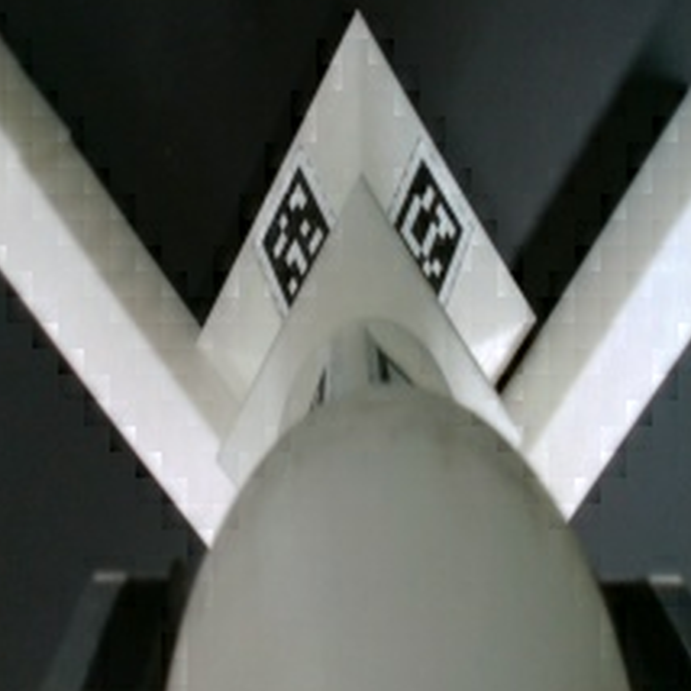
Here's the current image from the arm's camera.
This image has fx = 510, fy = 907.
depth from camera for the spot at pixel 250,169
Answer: roughly 18.2 cm
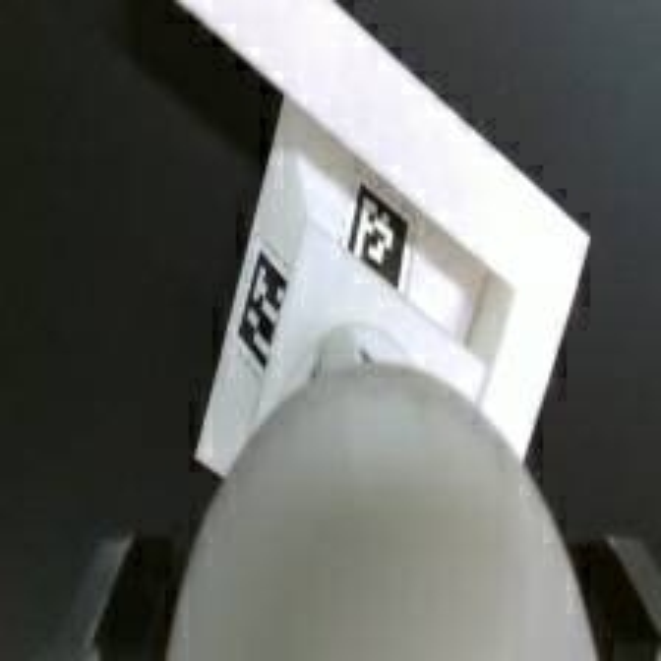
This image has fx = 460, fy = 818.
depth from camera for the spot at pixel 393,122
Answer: roughly 15.0 cm
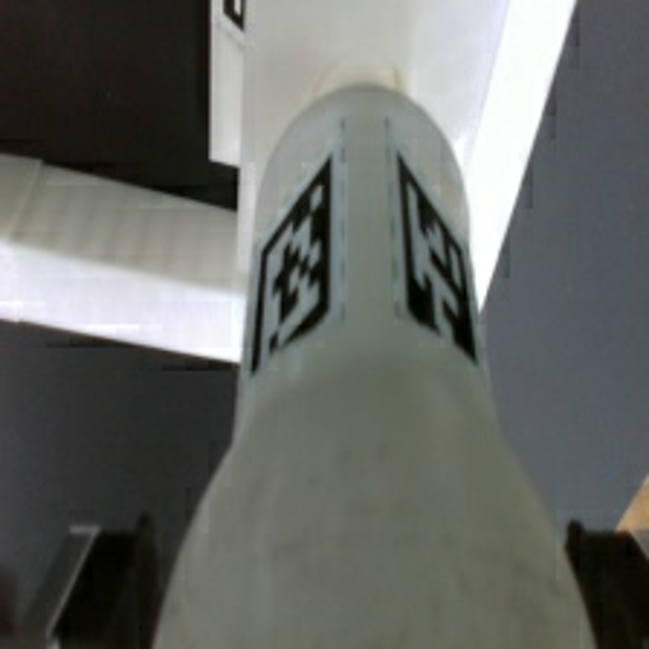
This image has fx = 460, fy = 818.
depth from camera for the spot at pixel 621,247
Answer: roughly 20.4 cm
